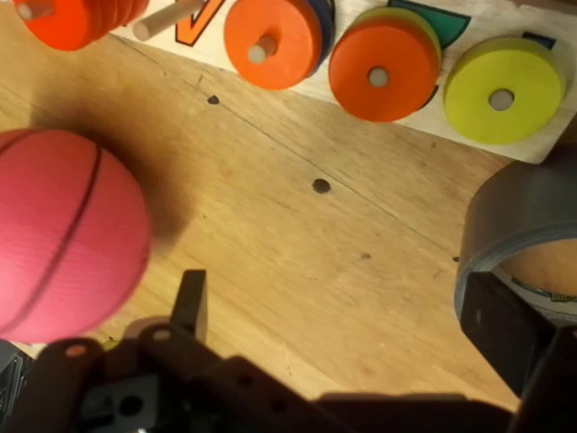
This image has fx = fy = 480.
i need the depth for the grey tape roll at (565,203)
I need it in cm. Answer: 17.2 centimeters
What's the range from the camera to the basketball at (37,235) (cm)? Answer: 22.5 centimeters
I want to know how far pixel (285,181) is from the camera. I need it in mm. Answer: 268 millimeters
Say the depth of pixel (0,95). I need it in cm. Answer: 30.7 centimeters
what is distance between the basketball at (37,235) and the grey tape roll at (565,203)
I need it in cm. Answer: 22.3 centimeters
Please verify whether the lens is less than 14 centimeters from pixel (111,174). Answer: No
